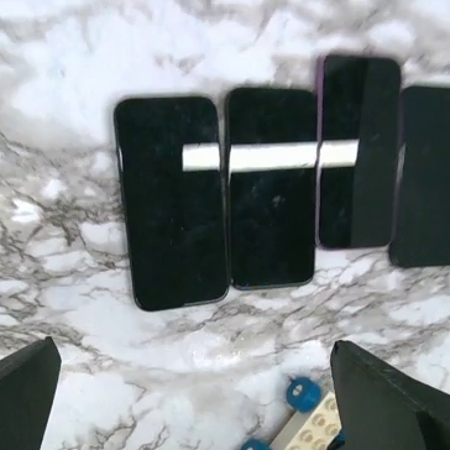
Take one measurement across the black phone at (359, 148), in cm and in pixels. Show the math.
Physical span: about 14.1 cm
Opposite edges: (359, 57), (359, 246)
Span in pixels = 246 - 57 = 189 px
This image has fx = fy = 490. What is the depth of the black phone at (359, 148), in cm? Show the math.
Distance from the camera = focal length * physical span / span in pixels = 490 * 14.1 / 189 = 36.6 cm
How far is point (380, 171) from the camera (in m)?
0.38
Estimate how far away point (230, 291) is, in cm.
37.1
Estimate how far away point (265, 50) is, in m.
0.34
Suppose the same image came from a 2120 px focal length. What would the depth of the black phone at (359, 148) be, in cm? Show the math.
Distance from the camera = focal length * physical span / span in pixels = 2120 * 14.1 / 189 = 158.2 cm
